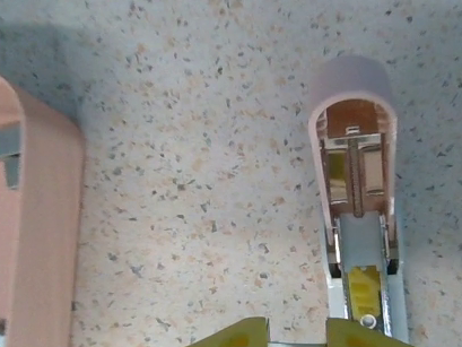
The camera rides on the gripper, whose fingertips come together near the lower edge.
- what's the forward distance to the salmon-pink rectangular tray @ (x=36, y=185) from the fingertips along the gripper's axis
I need it in inches.
- 2.5 inches
- For the salmon-pink rectangular tray @ (x=36, y=185), give the up-or-down offset from the gripper's boresight in the wrist image. I need it in inches.
- Up 0.2 inches
- From the jaws, how far left or right is the salmon-pink rectangular tray @ (x=36, y=185), in inches?
- Left 3.5 inches
